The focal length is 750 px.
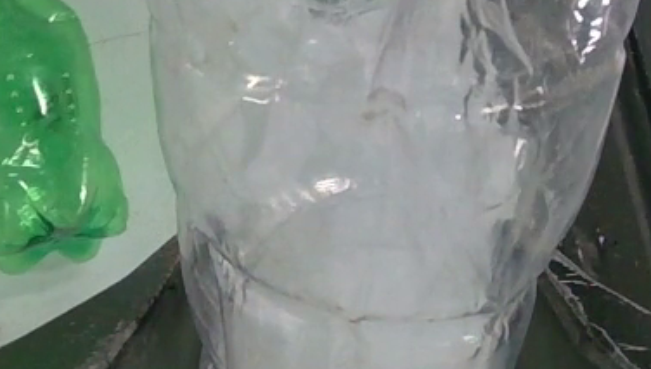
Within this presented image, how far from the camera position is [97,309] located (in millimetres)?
101

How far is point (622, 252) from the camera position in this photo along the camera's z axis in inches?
12.87

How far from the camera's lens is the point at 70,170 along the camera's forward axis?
0.290m

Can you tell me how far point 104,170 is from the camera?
29.8cm

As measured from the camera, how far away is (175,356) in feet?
0.337

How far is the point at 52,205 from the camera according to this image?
28.6 centimetres

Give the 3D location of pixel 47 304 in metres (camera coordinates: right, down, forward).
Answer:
(-0.121, 0.052, 0.339)

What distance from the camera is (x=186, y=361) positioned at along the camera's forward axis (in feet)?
0.355

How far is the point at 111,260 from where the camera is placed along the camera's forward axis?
13.38 inches

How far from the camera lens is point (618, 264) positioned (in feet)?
1.072

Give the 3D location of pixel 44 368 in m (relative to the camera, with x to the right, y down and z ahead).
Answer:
(-0.029, 0.019, 0.080)
